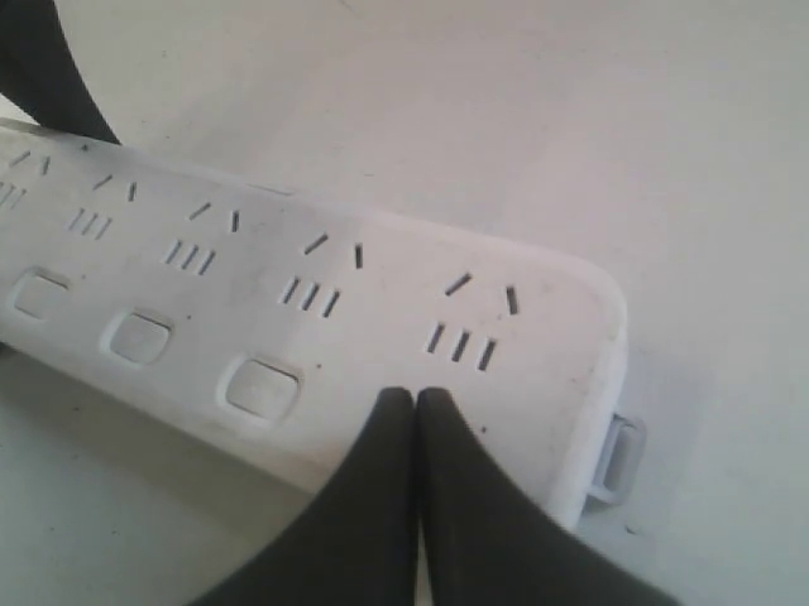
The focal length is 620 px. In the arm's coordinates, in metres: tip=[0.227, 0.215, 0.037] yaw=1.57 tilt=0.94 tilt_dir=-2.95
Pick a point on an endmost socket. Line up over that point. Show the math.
Endmost socket: pixel (474, 331)
Where the gripper would land: (431, 485)
Error right in the picture ≈ 0.015 m
Error up in the picture ≈ 0.022 m
Picture right, in the arm's axes = (cos(yaw), sin(yaw)) = (cos(1.57), sin(1.57)) = (0.001, 1.000)
Picture up, in the arm's axes = (-sin(yaw), cos(yaw)) = (-1.000, 0.001)
Move = error right · picture right + error up · picture up = 0.015 · (0.001, 1.000) + 0.022 · (-1.000, 0.001) = (-0.022, 0.015) m
Goal = tip + move = (0.227, 0.215) + (-0.022, 0.015) = (0.205, 0.230) m
Length of the move = √((-0.022)² + 0.015²) = 0.027 m
Lined up before the move (within 0.02 m)? 0.027 ≥ 0.02, so no
